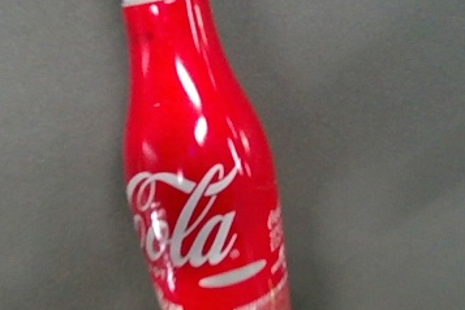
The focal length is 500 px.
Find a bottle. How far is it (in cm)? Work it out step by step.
Location: (202, 196)
Opposite edges: (129, 201), (274, 176)
Apparent size = √((274 − 129)² + (201 − 176)²) = 147 px
Physical size ≈ 4.7 cm
Depth = focal length × physical size ÷ apparent size = 500 × 4.7 ÷ 147 = 16.0 cm
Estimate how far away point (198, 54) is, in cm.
14.8
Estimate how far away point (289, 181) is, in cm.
20.4
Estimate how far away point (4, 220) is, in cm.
19.9
